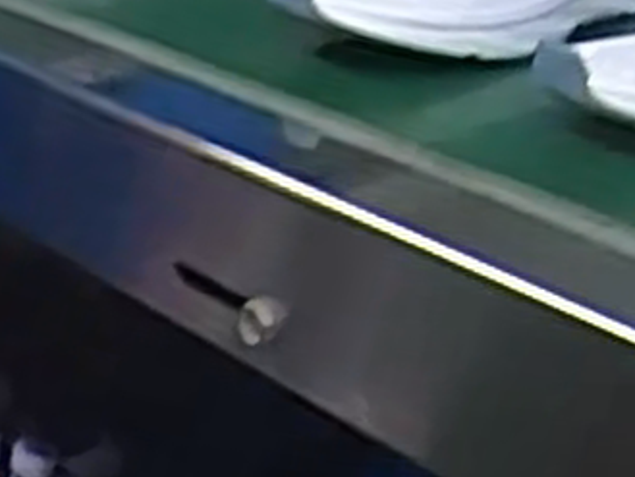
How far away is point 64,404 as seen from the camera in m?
1.122

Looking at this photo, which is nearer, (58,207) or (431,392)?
(431,392)

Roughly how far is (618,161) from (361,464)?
55.7cm

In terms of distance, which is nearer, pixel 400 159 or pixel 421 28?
pixel 400 159

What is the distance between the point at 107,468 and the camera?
1.060m

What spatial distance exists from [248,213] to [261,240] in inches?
0.40

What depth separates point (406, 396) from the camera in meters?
0.476

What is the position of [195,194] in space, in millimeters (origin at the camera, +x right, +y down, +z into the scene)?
(-42, -15, 538)

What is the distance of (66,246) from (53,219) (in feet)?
0.039

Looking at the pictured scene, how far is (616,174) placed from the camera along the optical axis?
0.506 meters

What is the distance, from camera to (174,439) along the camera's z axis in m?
1.110

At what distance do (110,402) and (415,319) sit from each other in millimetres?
698

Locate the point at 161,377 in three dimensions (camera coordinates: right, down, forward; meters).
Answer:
(-0.111, 0.099, 1.106)

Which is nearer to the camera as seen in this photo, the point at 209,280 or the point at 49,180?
the point at 209,280

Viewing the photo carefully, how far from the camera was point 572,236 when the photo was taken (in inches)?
17.17

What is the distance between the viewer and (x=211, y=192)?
53.1 centimetres

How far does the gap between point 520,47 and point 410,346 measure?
0.176 m

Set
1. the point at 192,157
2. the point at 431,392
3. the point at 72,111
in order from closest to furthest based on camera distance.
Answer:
the point at 431,392
the point at 192,157
the point at 72,111

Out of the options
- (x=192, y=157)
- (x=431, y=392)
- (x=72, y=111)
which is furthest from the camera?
(x=72, y=111)

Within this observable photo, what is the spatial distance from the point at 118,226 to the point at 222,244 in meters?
0.065

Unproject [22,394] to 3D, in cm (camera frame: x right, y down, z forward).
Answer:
(-21.1, 11.3, 112.7)

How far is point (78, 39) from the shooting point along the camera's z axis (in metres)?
0.645

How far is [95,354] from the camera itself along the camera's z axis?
3.604 feet
